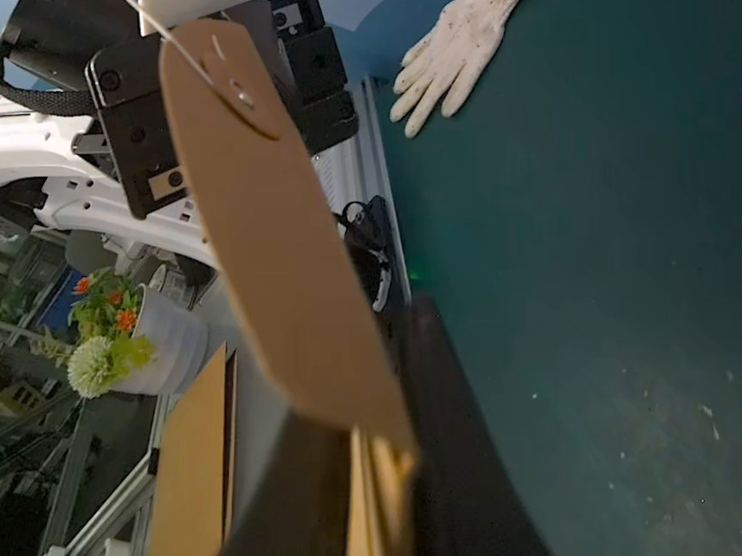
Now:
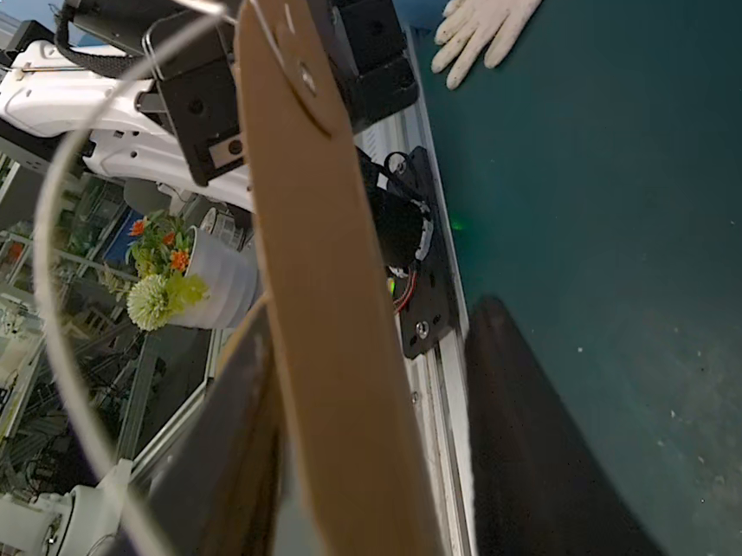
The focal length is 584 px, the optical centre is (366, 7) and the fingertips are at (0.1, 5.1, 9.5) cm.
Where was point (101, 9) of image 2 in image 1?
[40, 46]
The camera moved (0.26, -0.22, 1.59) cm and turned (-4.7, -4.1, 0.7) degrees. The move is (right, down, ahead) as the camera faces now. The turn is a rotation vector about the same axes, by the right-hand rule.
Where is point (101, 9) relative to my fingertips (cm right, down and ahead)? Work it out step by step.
In image 1: (40, 46)
Lens distortion: small
With the camera's turn undone = (40, 46) rotated by (4.7, 4.1, -0.7) degrees = (94, 1)
Shift in y = 1 - 9 = -8 px, too small to triangulate
Estimated depth: about 28.6 cm
Right of the camera = (x - centre x) * depth / focal length = (101 - 366) * 28.6 / 584 = -13.0 cm
Down from the camera = (y - centre y) * depth / focal length = (9 - 7) * 28.6 / 584 = 0.1 cm
Offset = (right, down, depth) - fingertips = (-13.0, 0.1, 28.6) - (0.1, 5.1, 9.5) = (-13.1, -5.0, 19.1) cm
Is that point where the fingertips would close? no
